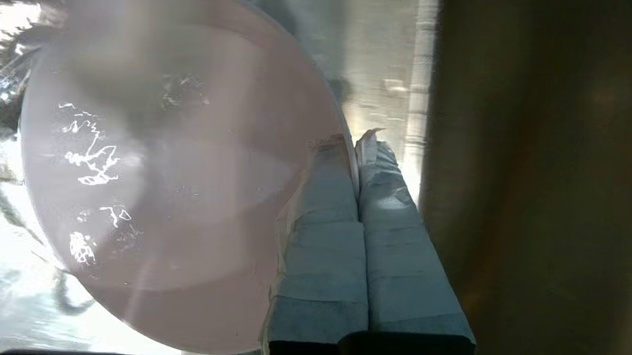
the depth at the spot at (302, 31)?
[1] 375 mm
[2] 149 mm
[3] 237 mm
3
Camera-to-spot at (362, 32) range?
[1] 1132 mm
[2] 249 mm
[3] 684 mm
[4] 413 mm
2
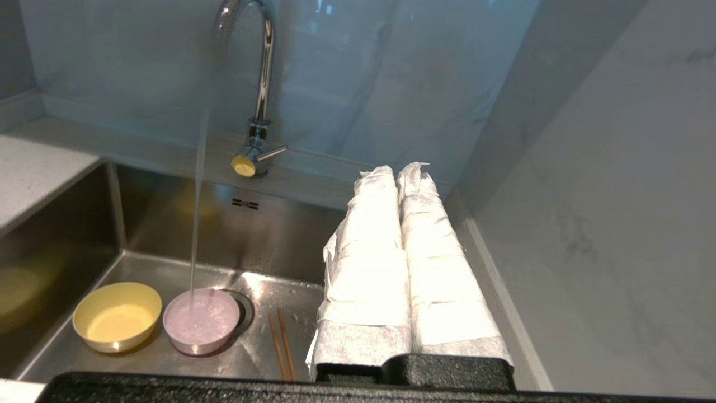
the depth at the chopsticks at (279, 345)?
[1] 1146 mm
[2] 655 mm
2
Camera-to-spot at (301, 141) range?
[1] 1345 mm
[2] 728 mm
[3] 394 mm
[4] 214 mm
2
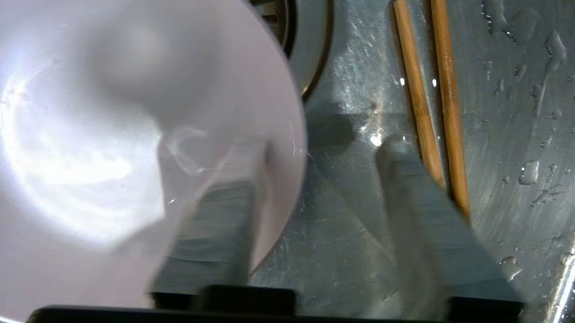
the depth at the spot at (373, 265)?
[1] 119 mm
[2] 242 mm
[3] 169 mm
[4] 83 mm
3
Camera-to-chopsticks at (415, 97) range?
[1] 215 mm
[2] 148 mm
2
